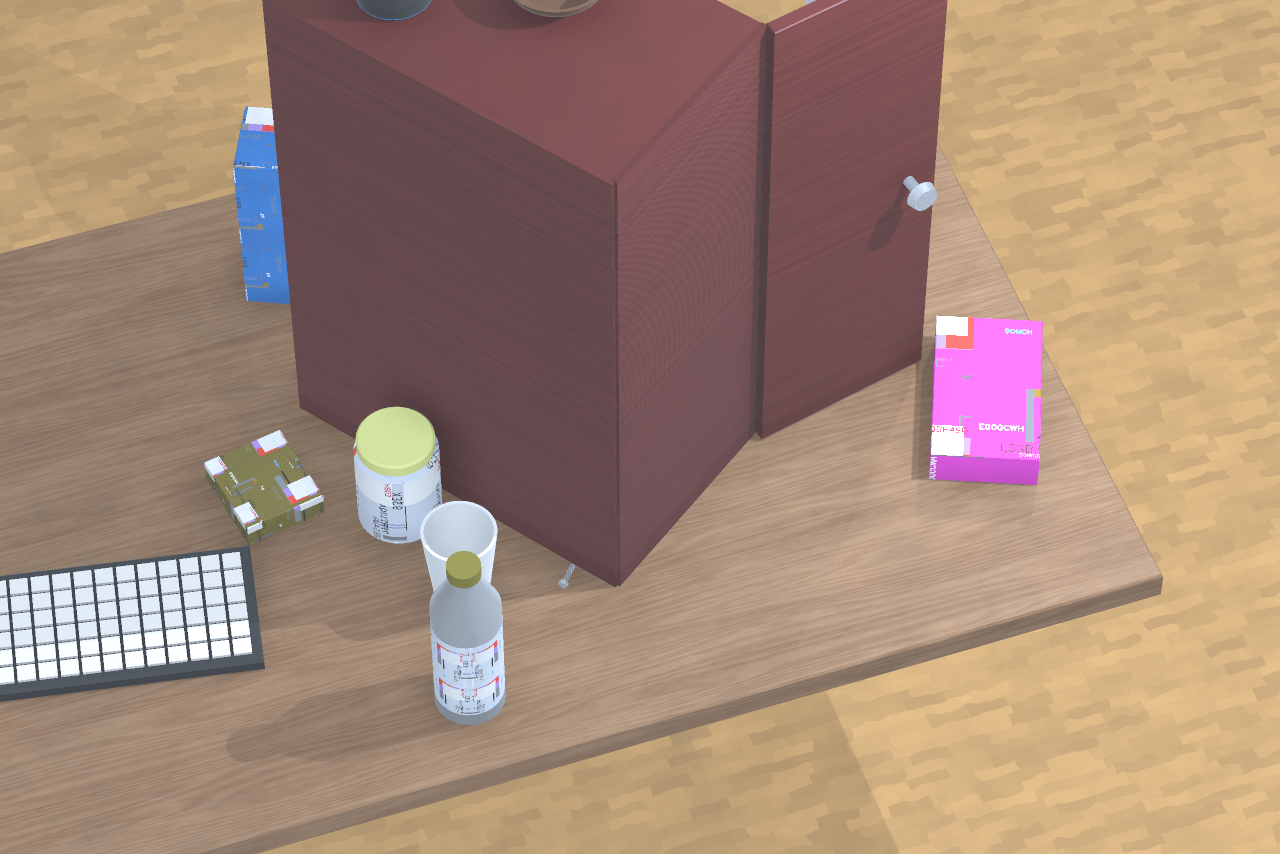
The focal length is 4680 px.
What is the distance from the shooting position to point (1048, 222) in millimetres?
5326

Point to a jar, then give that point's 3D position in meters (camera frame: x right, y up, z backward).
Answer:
[396, 473], at (-0.215, -0.041, -4.129)

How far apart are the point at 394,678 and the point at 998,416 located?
1.982 ft

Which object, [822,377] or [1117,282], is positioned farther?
[1117,282]

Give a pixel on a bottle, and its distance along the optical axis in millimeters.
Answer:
[467, 643], 3994 millimeters

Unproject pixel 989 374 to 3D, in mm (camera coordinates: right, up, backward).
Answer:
(320, 48, -4284)

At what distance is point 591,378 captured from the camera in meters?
3.970

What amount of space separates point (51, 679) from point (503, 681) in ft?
1.305

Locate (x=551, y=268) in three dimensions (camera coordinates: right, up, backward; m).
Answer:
(-0.074, 0.132, -3.892)

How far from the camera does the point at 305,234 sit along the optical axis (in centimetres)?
409.6

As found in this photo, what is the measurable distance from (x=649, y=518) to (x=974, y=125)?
1.377 m

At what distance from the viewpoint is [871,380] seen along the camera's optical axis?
431.8cm

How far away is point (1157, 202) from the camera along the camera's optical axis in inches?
210.40

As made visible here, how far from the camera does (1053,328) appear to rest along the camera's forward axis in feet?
17.154

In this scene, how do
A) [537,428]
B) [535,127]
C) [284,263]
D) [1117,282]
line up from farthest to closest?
[1117,282]
[284,263]
[537,428]
[535,127]

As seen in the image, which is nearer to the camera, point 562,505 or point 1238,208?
point 562,505

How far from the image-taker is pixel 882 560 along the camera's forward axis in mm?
4200

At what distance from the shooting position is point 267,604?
164.19 inches

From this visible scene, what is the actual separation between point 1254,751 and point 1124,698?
147 millimetres
